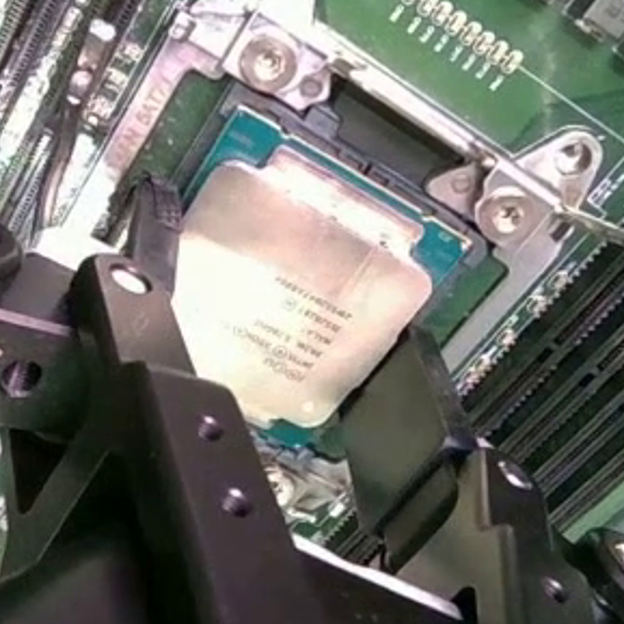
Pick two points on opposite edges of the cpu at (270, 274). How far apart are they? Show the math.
Physical span ≈ 4.2 cm
Edges: (181, 222), (389, 345)
Apparent span = sqrt((389 - 181)^2 + (345 - 222)^2) = 242 px
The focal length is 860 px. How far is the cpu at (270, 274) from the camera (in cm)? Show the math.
Distance = focal length * physical span / apparent span = 860 * 4.2 / 242 = 14.9 cm
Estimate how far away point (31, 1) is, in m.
0.129
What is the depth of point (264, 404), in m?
0.158
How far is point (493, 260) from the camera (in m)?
0.149
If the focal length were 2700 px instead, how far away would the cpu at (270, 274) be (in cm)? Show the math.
Distance = focal length * physical span / apparent span = 2700 * 4.2 / 242 = 46.9 cm
